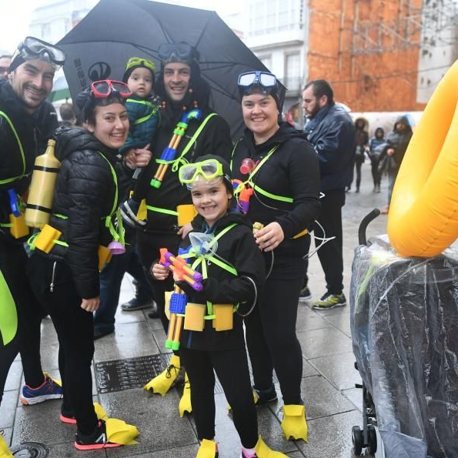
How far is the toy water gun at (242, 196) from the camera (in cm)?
298.0
